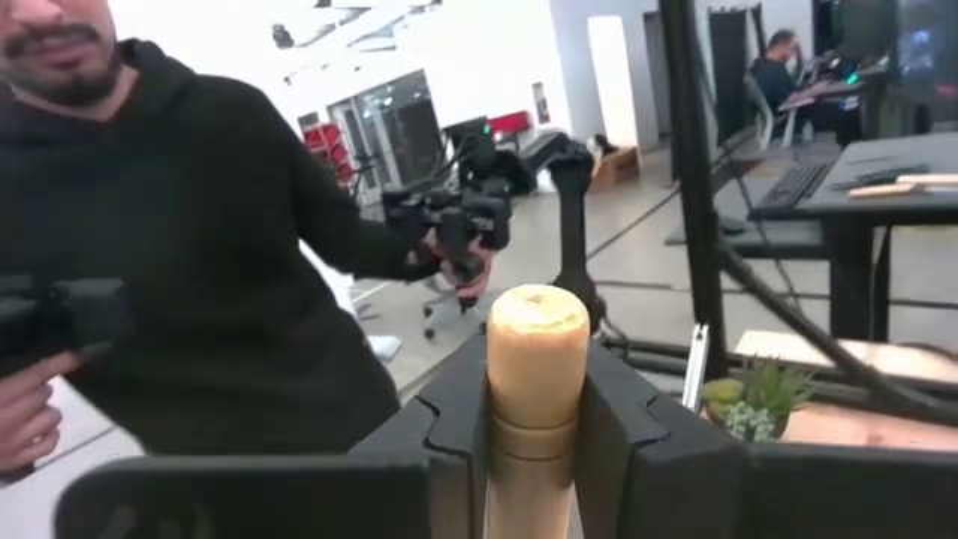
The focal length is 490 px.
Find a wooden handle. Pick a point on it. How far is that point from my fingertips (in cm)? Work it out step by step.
Where the fingertips would meet: pixel (521, 355), depth ≈ 10.9 cm
Wooden handle: pixel (536, 328), depth ≈ 7.8 cm
Forward = object depth - fingertip depth = 7.8 - 10.9 = -3.1 cm
Right of the fingertips ≈ -0.1 cm
Down from the fingertips ≈ -1.0 cm
Distance = √(forward² + right² + down²) = √((-3.1)² + (-0.1)² + (-1.0)²) = 3.3 cm
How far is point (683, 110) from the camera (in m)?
0.65
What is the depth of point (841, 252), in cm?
104.6
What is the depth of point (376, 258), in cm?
73.5
